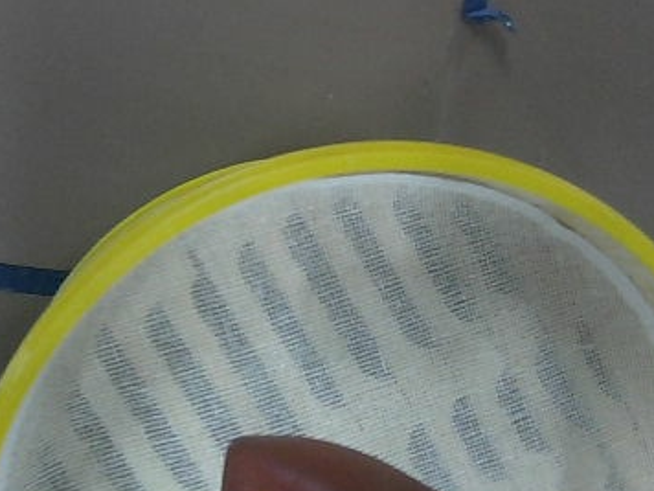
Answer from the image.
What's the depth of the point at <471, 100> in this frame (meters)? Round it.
0.35

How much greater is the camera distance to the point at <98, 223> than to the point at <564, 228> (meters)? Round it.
0.06

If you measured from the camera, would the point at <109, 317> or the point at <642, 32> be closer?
point at <109, 317>

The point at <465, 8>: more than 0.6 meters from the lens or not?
No.

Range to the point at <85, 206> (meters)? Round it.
0.31

